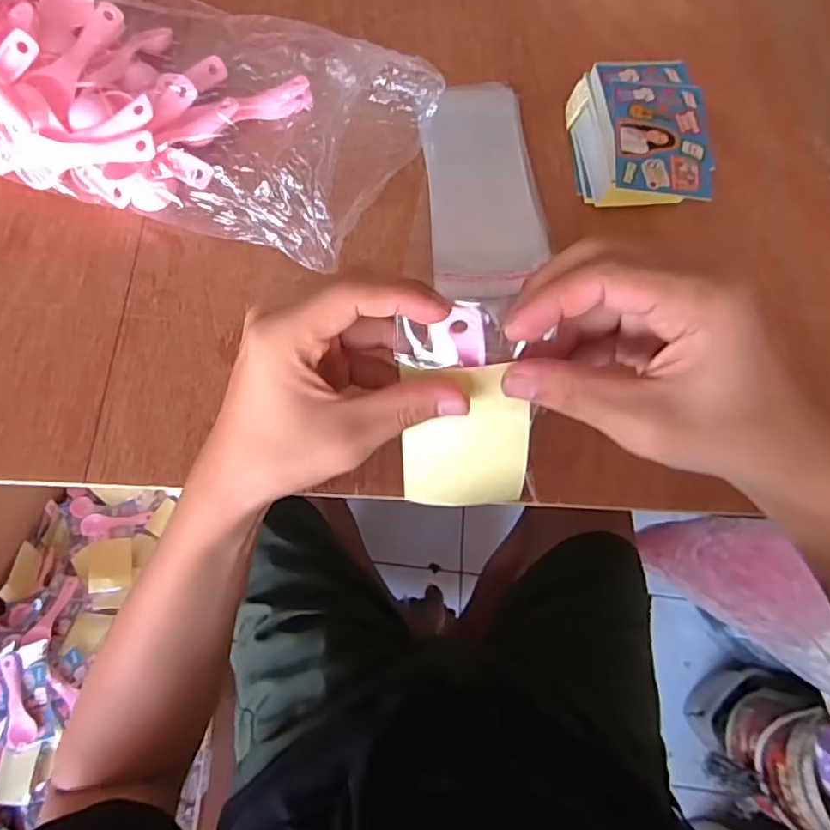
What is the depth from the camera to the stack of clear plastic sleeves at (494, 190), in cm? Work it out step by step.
Opposite edges: (477, 84), (494, 299)
True size parallel to the image plane ≈ 16.1 cm
Apparent size = √((494 - 477)² + (299 - 84)²) = 216 px
Focal length ≈ 570 px
Distance = focal length × true size / apparent size = 570 × 16.1 / 216 = 42.5 cm
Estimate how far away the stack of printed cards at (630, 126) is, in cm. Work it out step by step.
Opposite edges: (568, 134), (708, 134)
True size parallel to the image plane ≈ 10.0 cm
Apparent size = 708 - 568 = 140 px
Distance = focal length × true size / apparent size = 570 × 10.0 / 140 = 40.7 cm
